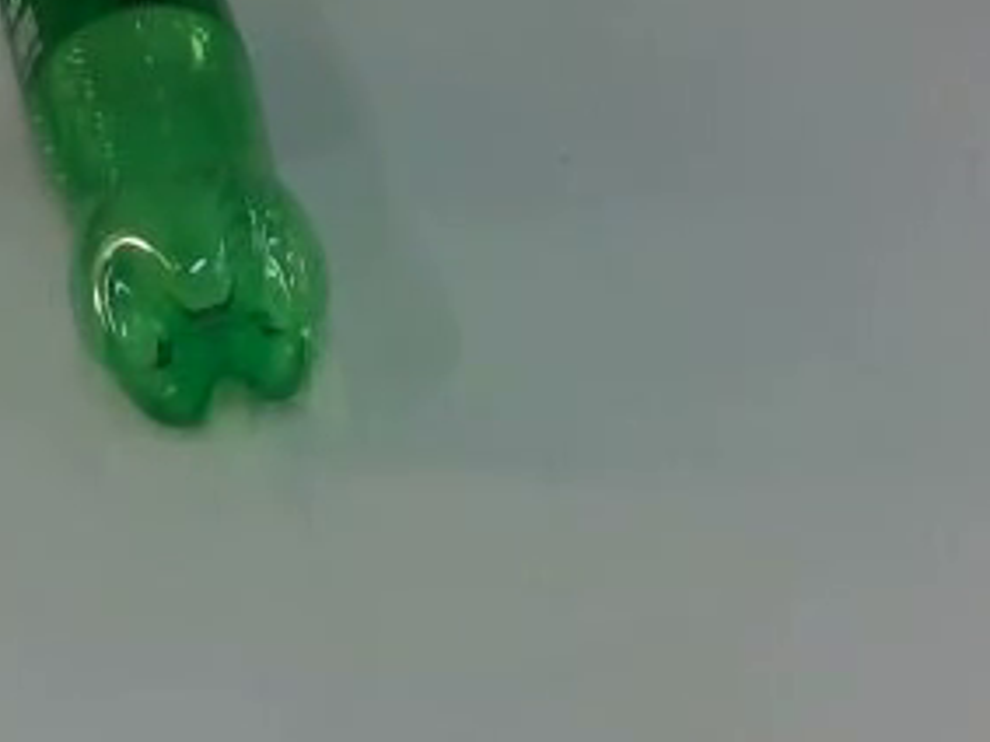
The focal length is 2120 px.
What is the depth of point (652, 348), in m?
0.529
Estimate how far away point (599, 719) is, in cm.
45.9
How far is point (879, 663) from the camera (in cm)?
46.5
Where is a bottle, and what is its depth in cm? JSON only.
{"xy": [197, 281], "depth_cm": 48.7}
